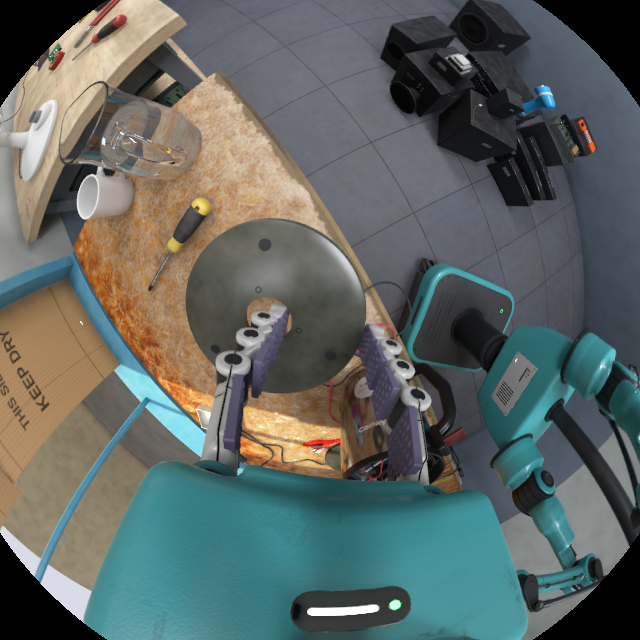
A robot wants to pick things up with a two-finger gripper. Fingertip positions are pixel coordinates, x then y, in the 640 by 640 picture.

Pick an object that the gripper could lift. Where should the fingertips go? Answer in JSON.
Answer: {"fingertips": [[174, 226], [210, 227]]}

